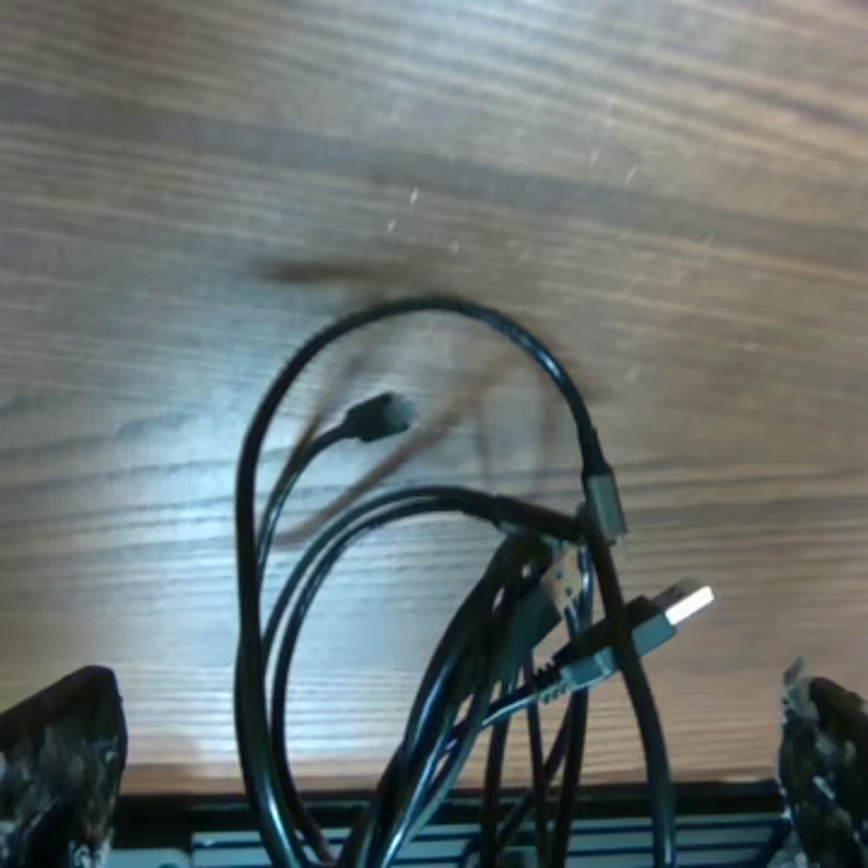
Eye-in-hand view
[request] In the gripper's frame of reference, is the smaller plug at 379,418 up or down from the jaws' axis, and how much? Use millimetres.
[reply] down: 39 millimetres
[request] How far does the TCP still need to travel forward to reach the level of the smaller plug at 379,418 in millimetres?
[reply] 168 millimetres
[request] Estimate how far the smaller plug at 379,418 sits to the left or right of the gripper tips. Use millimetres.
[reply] left: 27 millimetres
